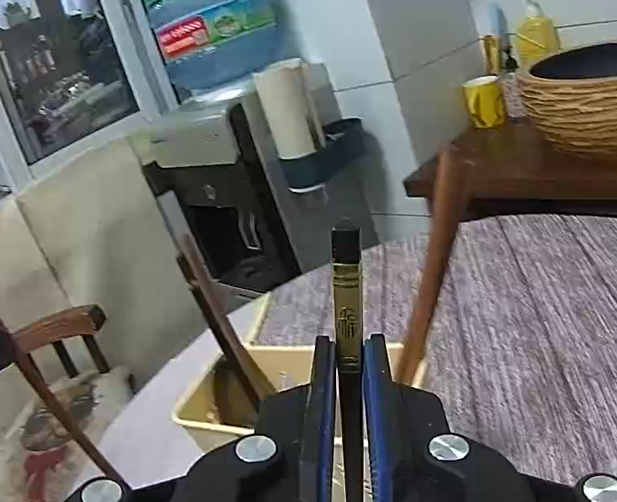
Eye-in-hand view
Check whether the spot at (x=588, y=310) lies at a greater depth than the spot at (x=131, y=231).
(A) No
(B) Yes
A
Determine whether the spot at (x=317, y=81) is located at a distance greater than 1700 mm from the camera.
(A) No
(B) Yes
A
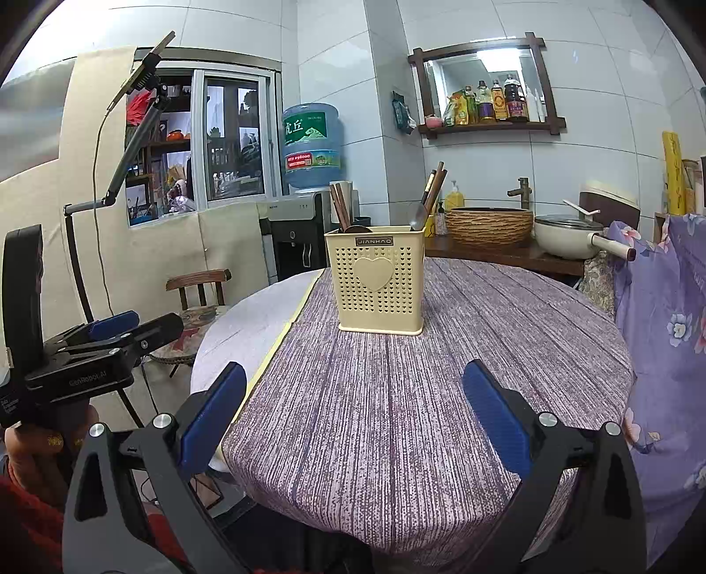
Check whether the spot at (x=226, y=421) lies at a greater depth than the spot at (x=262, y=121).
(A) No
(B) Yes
A
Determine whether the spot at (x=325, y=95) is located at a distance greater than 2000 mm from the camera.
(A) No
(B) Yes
A
